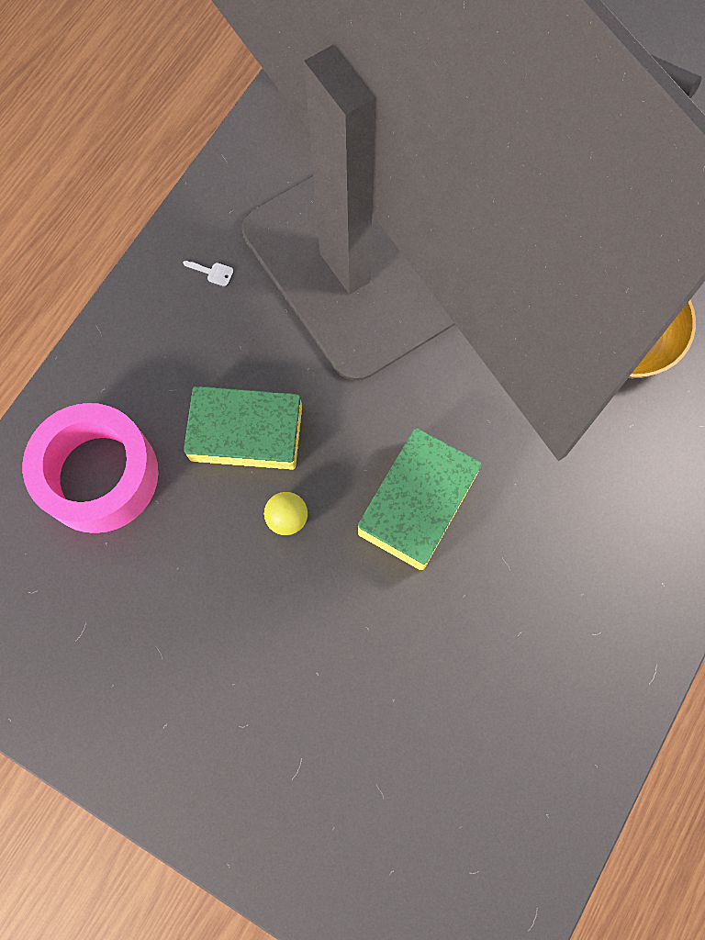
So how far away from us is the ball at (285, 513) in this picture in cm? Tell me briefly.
It's roughly 78.0 centimetres from the lens.

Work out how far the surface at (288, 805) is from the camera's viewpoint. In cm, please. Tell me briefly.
Close to 74.9 centimetres.

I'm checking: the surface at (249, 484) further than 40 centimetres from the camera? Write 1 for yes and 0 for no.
1

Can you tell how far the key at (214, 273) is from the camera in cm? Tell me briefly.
I'd estimate 88.7 centimetres.

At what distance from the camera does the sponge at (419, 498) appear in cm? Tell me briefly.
Somewhere near 78.3 centimetres.

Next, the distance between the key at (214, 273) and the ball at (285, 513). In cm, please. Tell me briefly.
That's roughly 27.5 centimetres.

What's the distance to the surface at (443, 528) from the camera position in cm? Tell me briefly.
Maybe 77.6 centimetres.

